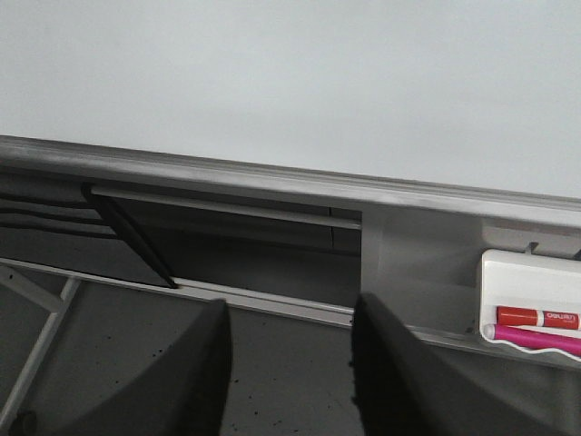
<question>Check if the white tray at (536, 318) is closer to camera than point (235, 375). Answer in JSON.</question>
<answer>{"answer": true}</answer>
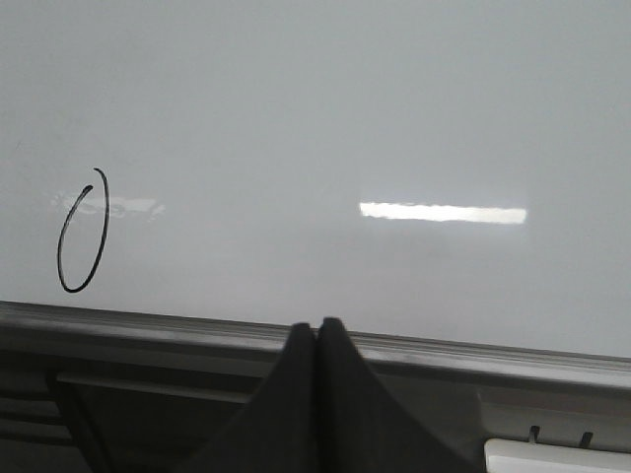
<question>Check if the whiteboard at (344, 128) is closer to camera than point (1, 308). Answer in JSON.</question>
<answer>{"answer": true}</answer>
